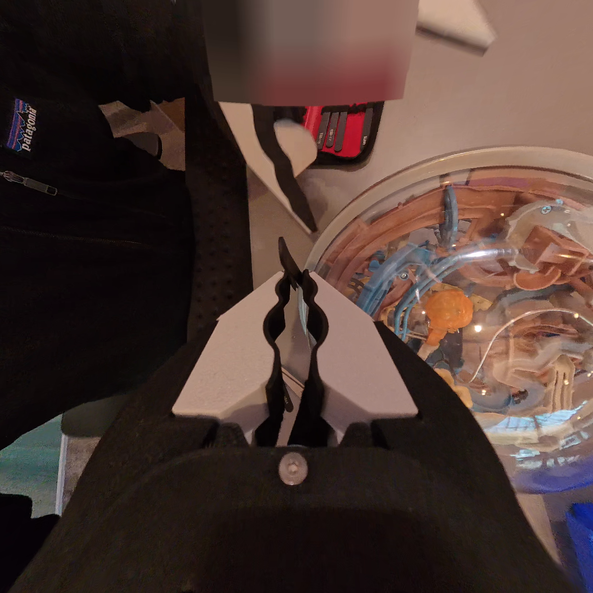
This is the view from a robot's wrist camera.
Point (477,259) is at a depth of 12 cm.
Seen from the camera, point (431,579) lies at a depth of 4 cm.
From the viewpoint of this photo, point (573,355) is 11 cm away.
Comparing how far point (556,452) and point (241,425) are from the camera, the farther is point (556,452).
For point (495,147) versus point (365,397), closer to the camera is point (365,397).
The estimated distance from point (556,452) to point (495,147) is 15 cm.
The distance of point (573,355) from point (431,579) is about 13 cm.
